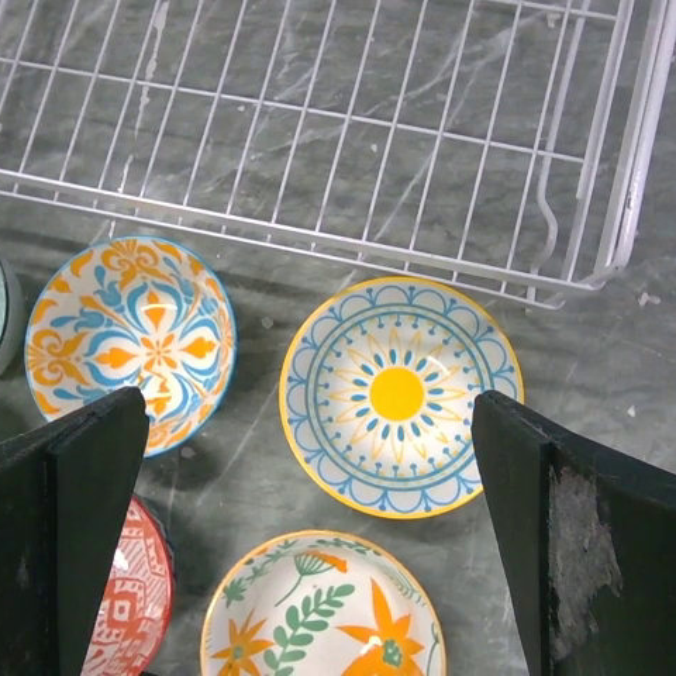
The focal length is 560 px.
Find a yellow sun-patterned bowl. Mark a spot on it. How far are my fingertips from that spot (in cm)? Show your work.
Where the fingertips would meet: pixel (317, 396), depth: about 14.9 cm
Yellow sun-patterned bowl: pixel (399, 395), depth: about 32.4 cm
Ahead = object depth - fingertip depth = 32.4 - 14.9 = 17.5 cm
Right of the fingertips: about 4.4 cm
Down from the fingertips: about 1.9 cm
Distance = sqrt(ahead^2 + right^2 + down^2) = sqrt(17.5^2 + 4.4^2 + 1.9^2) = 18.1 cm
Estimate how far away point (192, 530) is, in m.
0.340
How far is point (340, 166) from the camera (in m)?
0.356
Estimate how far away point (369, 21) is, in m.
0.365
